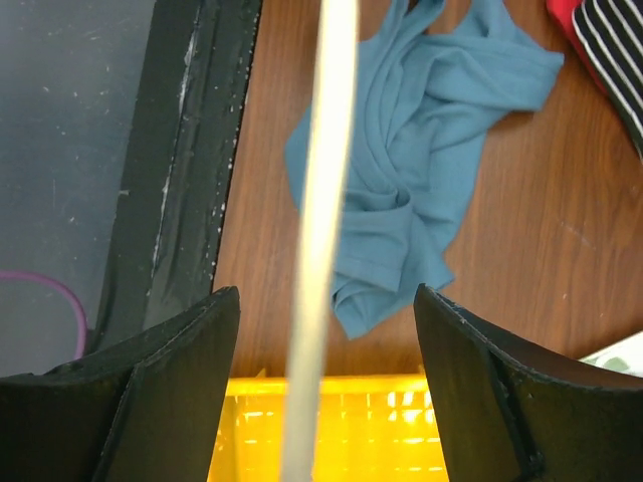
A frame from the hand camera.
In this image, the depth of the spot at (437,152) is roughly 0.372 m.
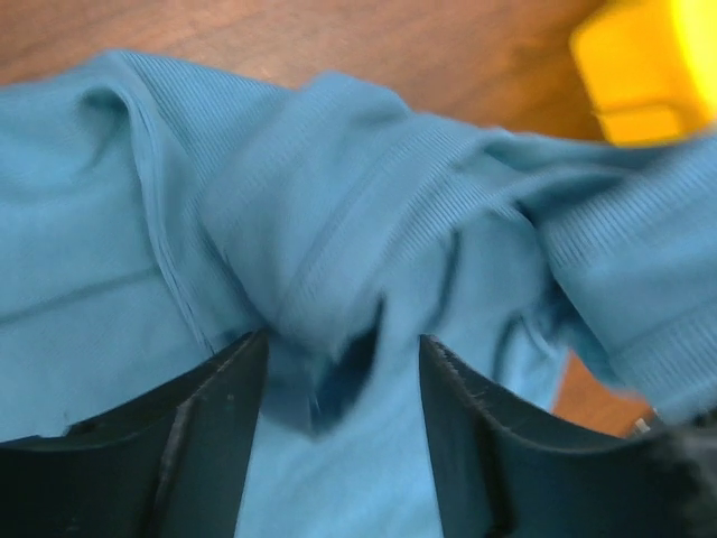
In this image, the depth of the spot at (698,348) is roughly 0.128 m.
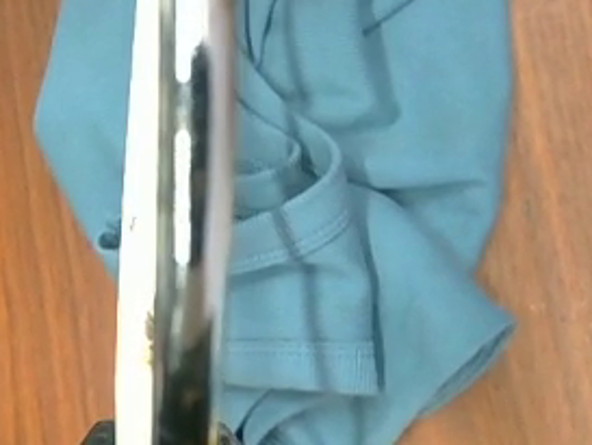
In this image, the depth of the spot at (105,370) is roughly 0.352 m.
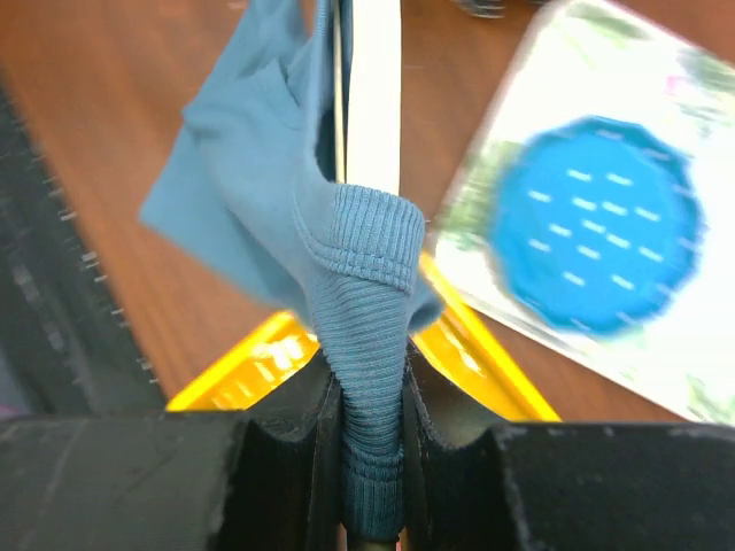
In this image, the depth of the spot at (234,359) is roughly 0.361 m.
